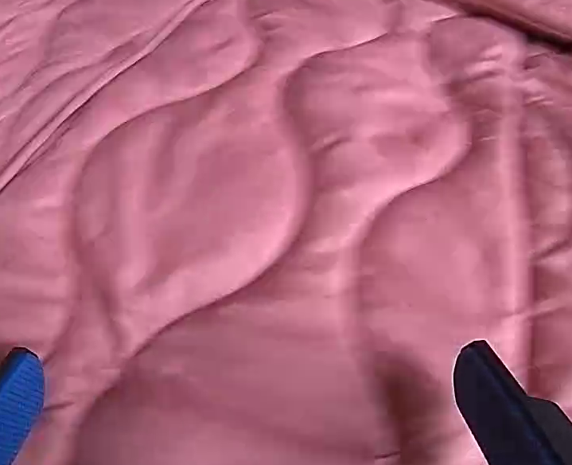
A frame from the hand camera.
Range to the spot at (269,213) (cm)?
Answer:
15.9 centimeters
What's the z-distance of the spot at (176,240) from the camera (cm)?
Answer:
14.7 centimeters
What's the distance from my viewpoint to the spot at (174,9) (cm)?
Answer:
24.5 centimeters
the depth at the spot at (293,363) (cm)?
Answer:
12.9 centimeters
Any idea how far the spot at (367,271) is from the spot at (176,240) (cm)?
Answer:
5.9 centimeters
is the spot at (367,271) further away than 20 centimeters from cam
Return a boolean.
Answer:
False
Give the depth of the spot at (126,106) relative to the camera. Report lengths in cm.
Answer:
18.8 centimeters
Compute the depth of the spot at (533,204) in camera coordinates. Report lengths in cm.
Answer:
17.5 centimeters
